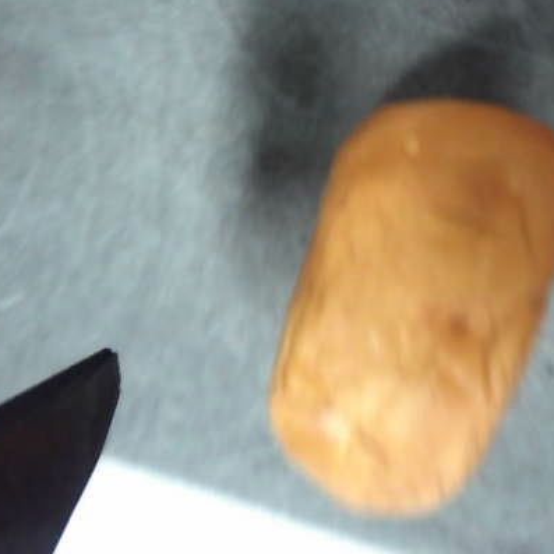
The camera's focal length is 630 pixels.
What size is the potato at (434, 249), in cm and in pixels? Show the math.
Actual span ≈ 7.8 cm
Opposite edges: (335, 499), (491, 106)
Span in the image = sqrt((491 - 335)^2 + (499 - 106)^2) = 423 px
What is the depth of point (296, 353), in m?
0.114
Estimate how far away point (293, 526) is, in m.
0.185
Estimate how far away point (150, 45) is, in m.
0.143
